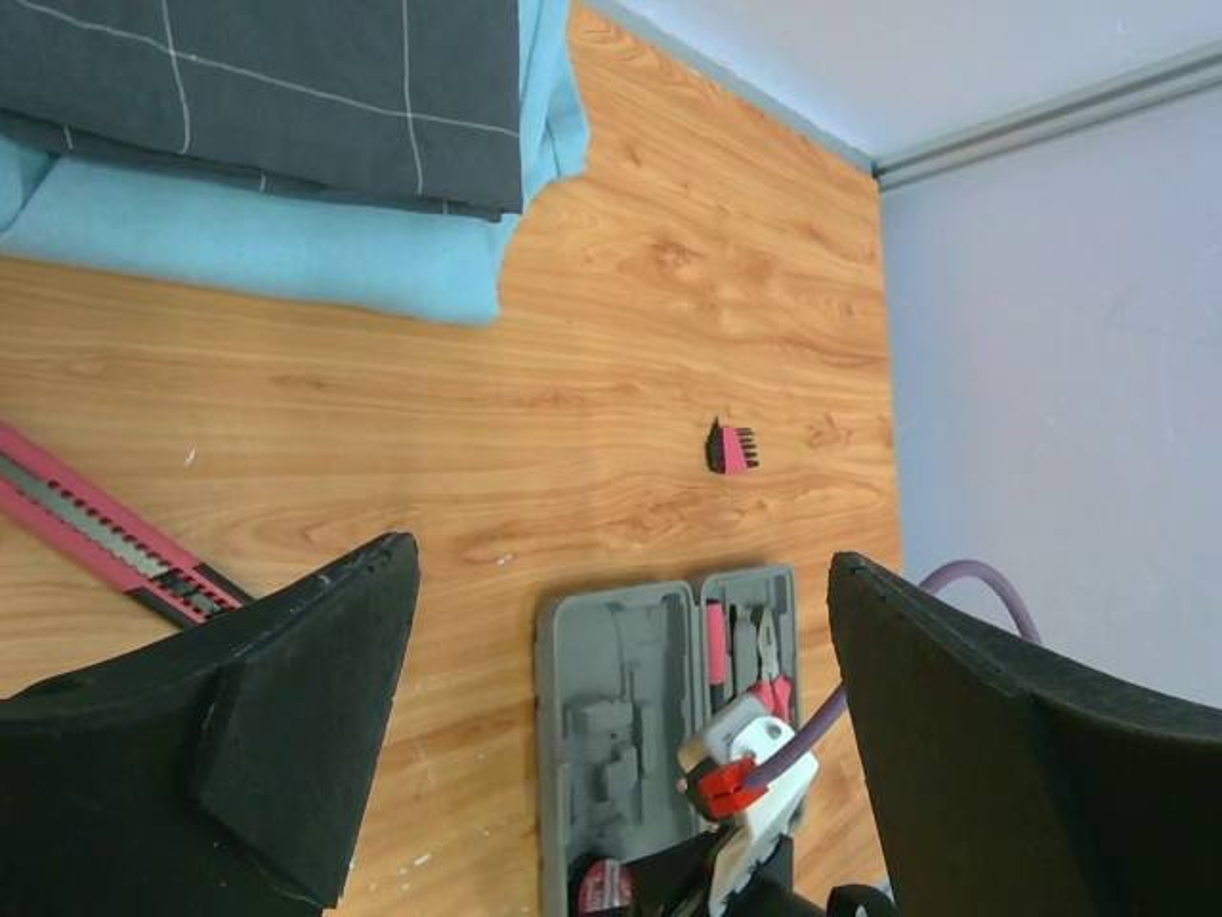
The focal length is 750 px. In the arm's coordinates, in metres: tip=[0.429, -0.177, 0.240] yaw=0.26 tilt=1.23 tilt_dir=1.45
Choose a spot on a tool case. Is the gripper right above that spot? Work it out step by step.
Tool case: pixel (621, 654)
Going straight down, the gripper lands at: (223, 571)
Offset right in the picture ≈ 0.237 m
Offset up in the picture ≈ -0.038 m
Picture right, in the arm's axes = (cos(yaw), sin(yaw)) = (cos(0.26), sin(0.26)) = (0.966, 0.257)
Picture up, in the arm's axes = (-sin(yaw), cos(yaw)) = (-0.257, 0.966)
Move = offset right × picture right + offset up × picture up = 0.237 × (0.966, 0.257) + (-0.038) × (-0.257, 0.966) = (0.239, 0.024) m
Goal = tip + move = (0.429, -0.177) + (0.239, 0.024) = (0.668, -0.153) m
Length of the move = √(0.239² + 0.024²) = 0.240 m
Lined up (within 0.02 m)? 0.240 ≥ 0.02, so no
